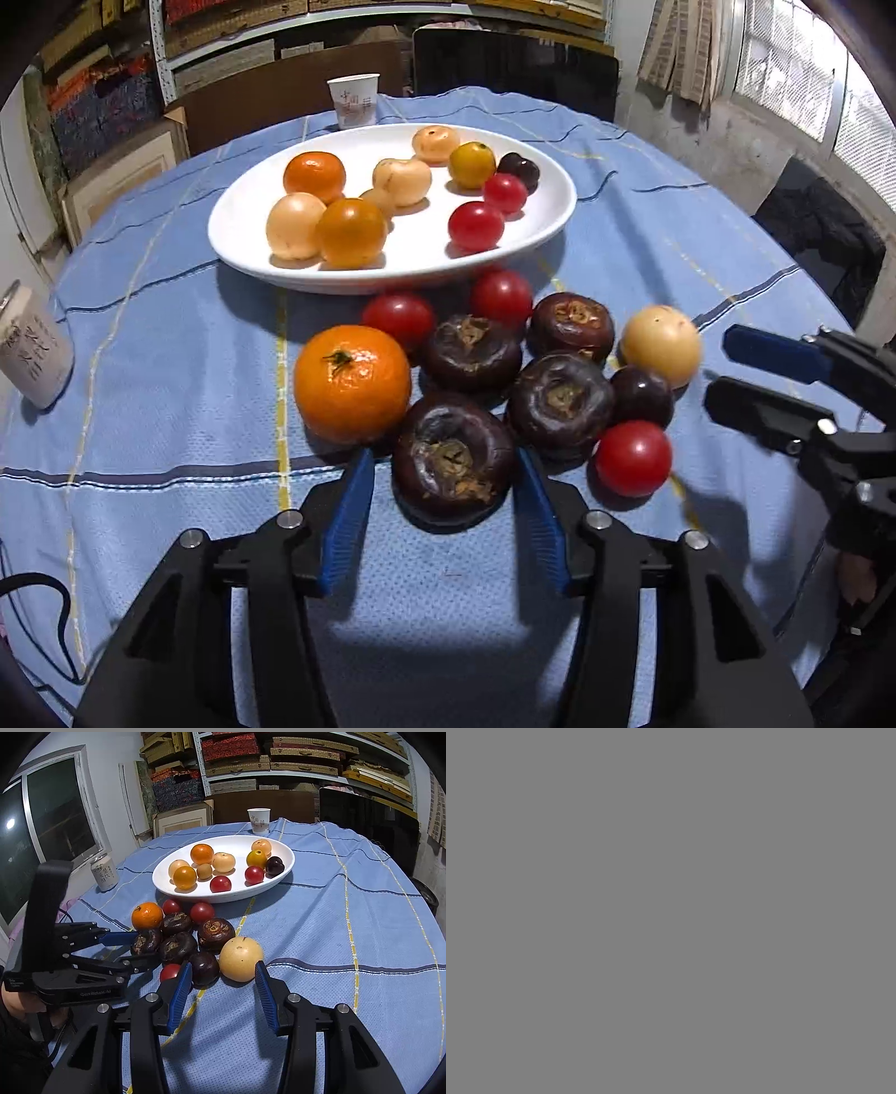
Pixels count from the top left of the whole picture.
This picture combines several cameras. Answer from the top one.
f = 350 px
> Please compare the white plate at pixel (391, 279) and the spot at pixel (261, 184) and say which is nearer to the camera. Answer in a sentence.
It looks like the white plate at pixel (391, 279) is nearer.
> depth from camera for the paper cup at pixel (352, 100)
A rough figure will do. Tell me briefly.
Estimated at 349mm.
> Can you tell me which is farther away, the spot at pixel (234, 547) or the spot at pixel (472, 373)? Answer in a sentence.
The spot at pixel (472, 373) is the farther one.
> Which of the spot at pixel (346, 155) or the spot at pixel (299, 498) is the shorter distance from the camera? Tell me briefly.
the spot at pixel (299, 498)
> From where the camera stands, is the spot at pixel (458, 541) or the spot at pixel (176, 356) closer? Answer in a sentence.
The spot at pixel (458, 541) is closer to the camera.
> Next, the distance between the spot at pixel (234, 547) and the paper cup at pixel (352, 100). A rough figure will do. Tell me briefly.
About 500mm apart.
